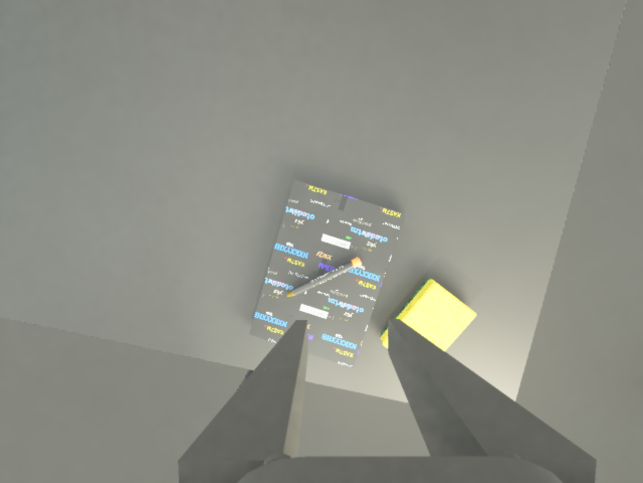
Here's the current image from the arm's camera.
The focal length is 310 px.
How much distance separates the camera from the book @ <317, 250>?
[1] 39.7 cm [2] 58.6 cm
[1]
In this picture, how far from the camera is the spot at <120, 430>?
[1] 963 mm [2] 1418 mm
[2]
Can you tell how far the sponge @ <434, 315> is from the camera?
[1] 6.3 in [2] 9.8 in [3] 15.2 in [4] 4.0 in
[3]
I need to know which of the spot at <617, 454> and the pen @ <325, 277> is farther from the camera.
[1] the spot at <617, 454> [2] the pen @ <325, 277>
[1]
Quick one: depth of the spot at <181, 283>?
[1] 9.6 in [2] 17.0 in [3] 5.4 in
[2]
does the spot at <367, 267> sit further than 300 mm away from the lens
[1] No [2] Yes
[2]
